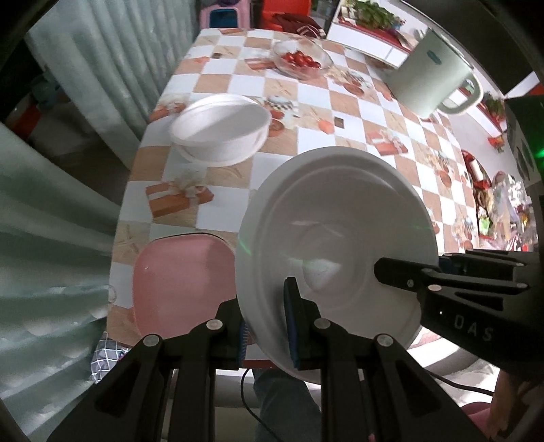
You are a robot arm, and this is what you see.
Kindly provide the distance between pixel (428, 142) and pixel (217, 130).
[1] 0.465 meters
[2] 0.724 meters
[1]
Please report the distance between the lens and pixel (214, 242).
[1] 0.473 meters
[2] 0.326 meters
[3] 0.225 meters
[3]
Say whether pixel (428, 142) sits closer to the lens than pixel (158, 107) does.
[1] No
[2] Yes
[1]
